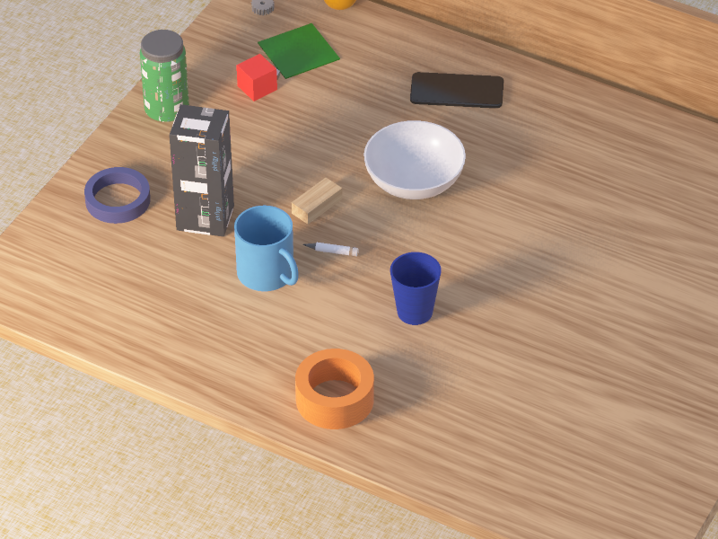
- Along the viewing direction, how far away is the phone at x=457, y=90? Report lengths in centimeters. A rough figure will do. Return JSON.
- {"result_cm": 436}
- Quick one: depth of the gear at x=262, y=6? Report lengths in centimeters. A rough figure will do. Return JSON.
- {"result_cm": 450}
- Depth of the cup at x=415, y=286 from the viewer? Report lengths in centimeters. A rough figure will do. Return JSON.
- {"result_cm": 402}
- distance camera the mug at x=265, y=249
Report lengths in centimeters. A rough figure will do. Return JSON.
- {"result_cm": 399}
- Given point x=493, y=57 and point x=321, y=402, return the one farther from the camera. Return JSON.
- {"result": "point x=493, y=57"}
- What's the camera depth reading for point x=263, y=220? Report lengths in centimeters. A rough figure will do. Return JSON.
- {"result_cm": 407}
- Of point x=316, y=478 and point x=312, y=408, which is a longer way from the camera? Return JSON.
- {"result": "point x=316, y=478"}
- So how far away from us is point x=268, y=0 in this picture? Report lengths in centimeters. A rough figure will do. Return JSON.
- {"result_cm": 451}
